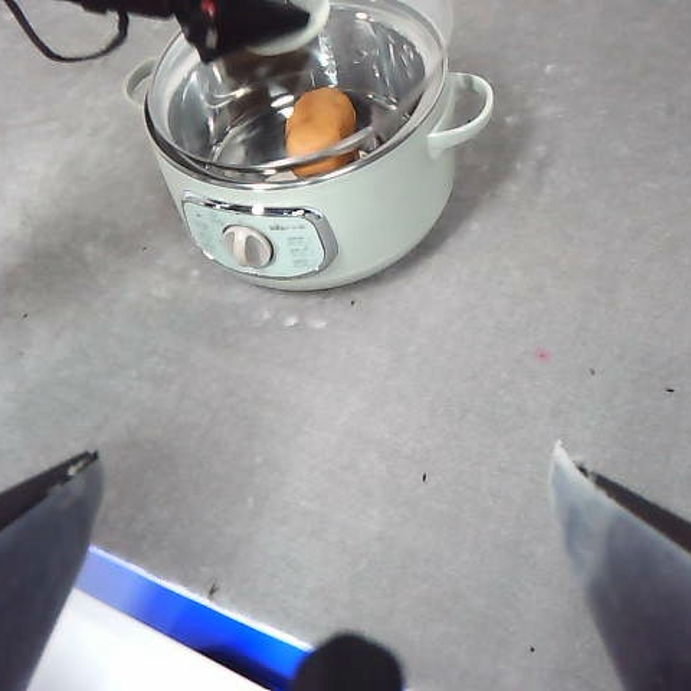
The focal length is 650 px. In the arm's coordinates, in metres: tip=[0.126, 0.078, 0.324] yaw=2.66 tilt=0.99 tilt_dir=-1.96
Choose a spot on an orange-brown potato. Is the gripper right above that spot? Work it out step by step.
Orange-brown potato: at (321, 125)
Spot straight below the gripper: (404, 686)
Gap right in the picture ≈ -0.044 m
Gap up in the picture ≈ 0.386 m
Picture right, in the arm's axes = (cos(yaw), sin(yaw)) = (cos(2.66), sin(2.66)) = (-0.886, 0.463)
Picture up, in the arm's axes = (-sin(yaw), cos(yaw)) = (-0.463, -0.886)
Move = gap right × picture right + gap up × picture up = -0.044 × (-0.886, 0.463) + 0.386 × (-0.463, -0.886) = (-0.140, -0.362) m
Goal = tip + move = (0.126, 0.078) + (-0.140, -0.362) = (-0.014, -0.284) m
Distance to move = √((-0.140)² + (-0.362)²) = 0.388 m
Lined up (within 0.02 m)? 0.388 ≥ 0.02, so no
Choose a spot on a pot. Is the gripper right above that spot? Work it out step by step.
Pot: at (343, 229)
Spot straight below the gripper: (404, 686)
Gap right in the picture ≈ -0.027 m
Gap up in the picture ≈ 0.287 m
Picture right, in the arm's axes = (cos(yaw), sin(yaw)) = (cos(2.66), sin(2.66)) = (-0.886, 0.463)
Picture up, in the arm's axes = (-sin(yaw), cos(yaw)) = (-0.463, -0.886)
Move = gap right × picture right + gap up × picture up = -0.027 × (-0.886, 0.463) + 0.287 × (-0.463, -0.886) = (-0.109, -0.267) m
Goal = tip + move = (0.126, 0.078) + (-0.109, -0.267) = (0.017, -0.189) m
Distance to move = √((-0.109)² + (-0.267)²) = 0.288 m
Lined up (within 0.02 m)? 0.288 ≥ 0.02, so no
